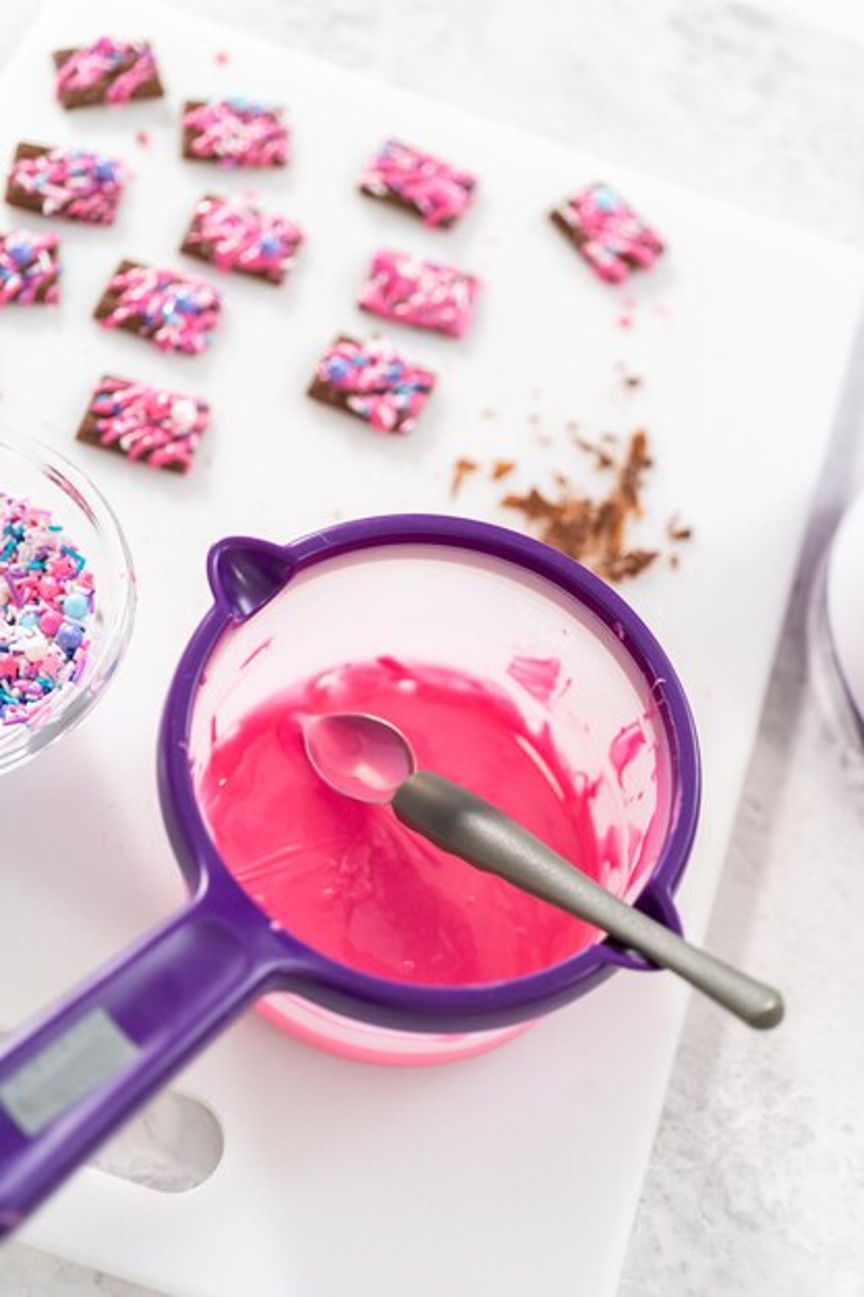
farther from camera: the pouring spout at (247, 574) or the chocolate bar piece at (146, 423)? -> The chocolate bar piece is deeper.
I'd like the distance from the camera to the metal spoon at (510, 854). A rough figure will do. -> Somewhere near 64 centimeters.
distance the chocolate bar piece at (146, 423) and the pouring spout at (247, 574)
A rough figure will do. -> The distance is about 13 centimeters.
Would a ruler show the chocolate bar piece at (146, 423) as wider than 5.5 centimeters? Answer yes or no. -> no
